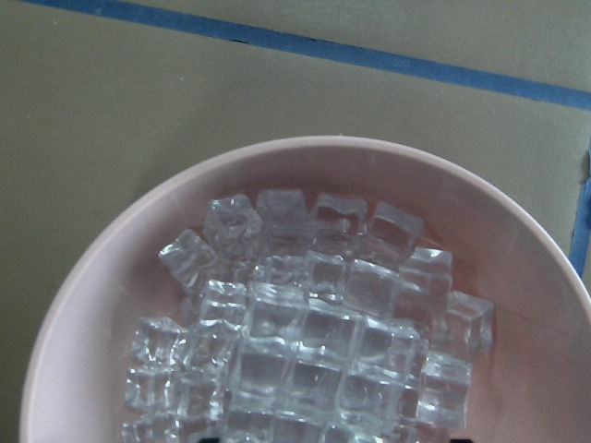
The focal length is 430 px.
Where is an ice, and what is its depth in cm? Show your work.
Position in the image: (187, 256)
Opposite edges: (172, 274), (205, 242)
Span in pixels = √((205 − 172)² + (274 − 242)²) = 46 px
Real span ≈ 2.1 cm
Distance from the camera = focal length × real span ÷ span in pixels = 430 × 2.1 ÷ 46 = 19.6 cm
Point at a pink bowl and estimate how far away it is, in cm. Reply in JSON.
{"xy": [530, 394], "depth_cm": 18.1}
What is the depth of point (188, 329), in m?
0.193
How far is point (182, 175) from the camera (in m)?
0.139
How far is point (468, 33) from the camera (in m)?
0.240
